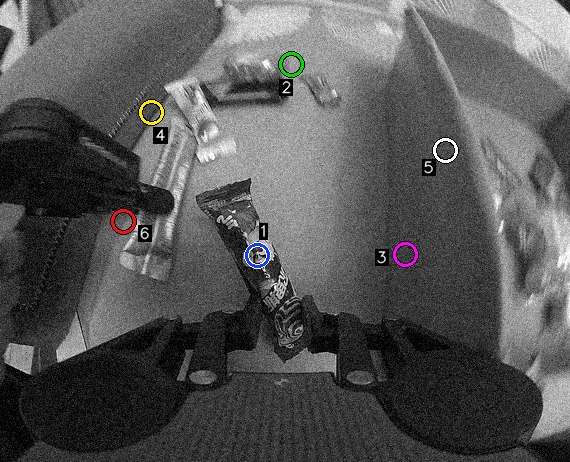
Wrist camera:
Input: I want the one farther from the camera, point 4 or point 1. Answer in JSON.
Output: {"result": "point 4"}
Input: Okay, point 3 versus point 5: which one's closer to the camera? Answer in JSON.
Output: {"result": "point 5"}
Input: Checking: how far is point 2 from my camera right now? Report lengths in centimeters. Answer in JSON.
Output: {"result_cm": 32.2}
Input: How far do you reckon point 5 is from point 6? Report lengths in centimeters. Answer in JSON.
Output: {"result_cm": 26.4}
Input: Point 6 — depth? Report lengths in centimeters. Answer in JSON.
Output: {"result_cm": 22.4}
